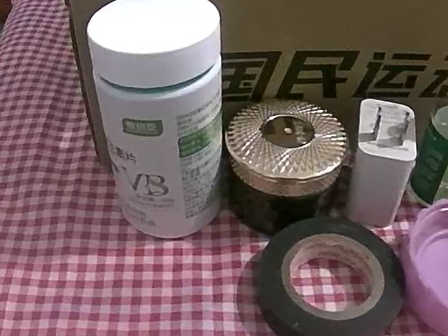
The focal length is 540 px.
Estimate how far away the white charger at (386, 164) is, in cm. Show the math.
Actual size ~ 2.8 cm
Edges: (354, 160), (413, 168)
Size in the image = sqrt((413 - 354)**2 + (168 - 160)**2) = 60 px
Depth = focal length * actual size / size in the image = 540 * 2.8 / 60 = 25.2 cm
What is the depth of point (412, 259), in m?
0.237
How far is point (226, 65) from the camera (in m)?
0.241
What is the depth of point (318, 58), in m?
0.243
